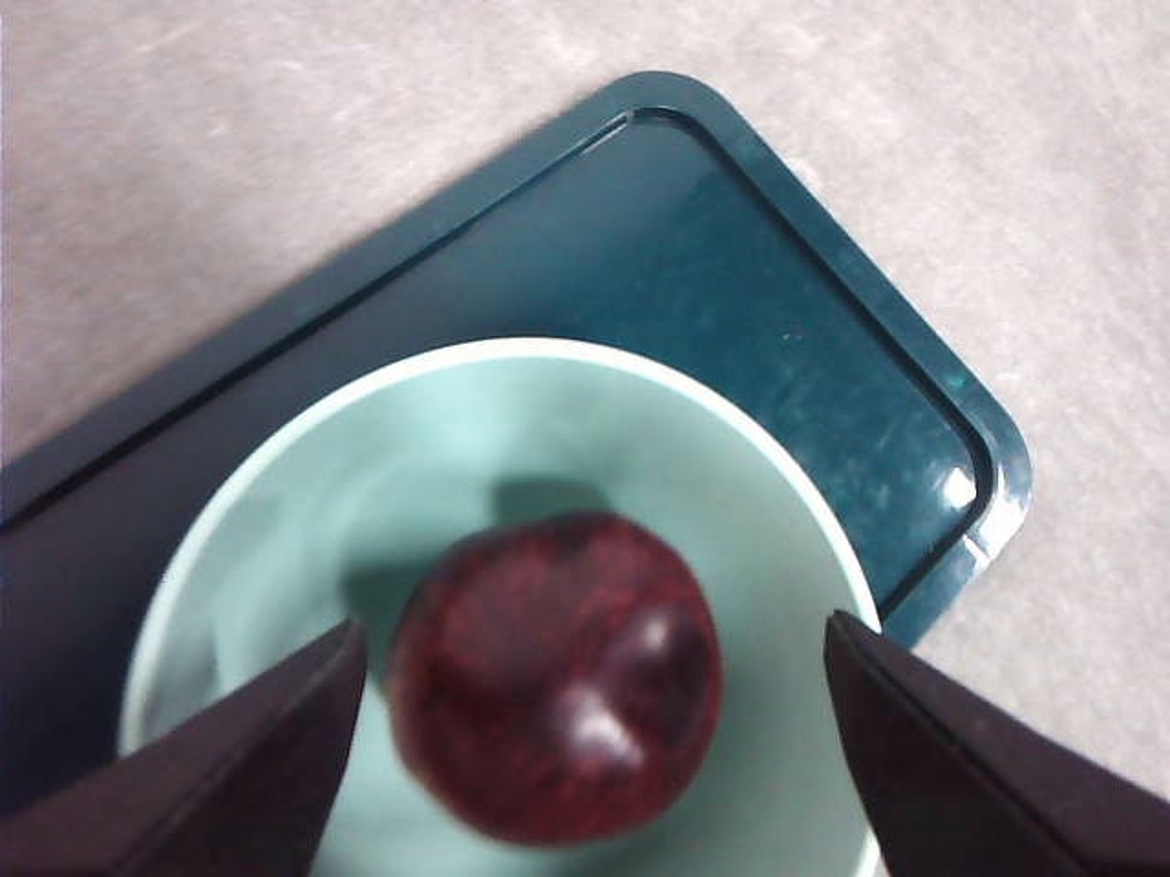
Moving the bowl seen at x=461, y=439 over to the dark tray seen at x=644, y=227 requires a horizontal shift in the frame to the right.
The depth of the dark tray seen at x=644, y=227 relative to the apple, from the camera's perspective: farther.
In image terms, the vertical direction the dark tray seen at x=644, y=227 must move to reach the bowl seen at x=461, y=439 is down.
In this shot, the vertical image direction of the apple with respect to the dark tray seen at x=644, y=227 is down.
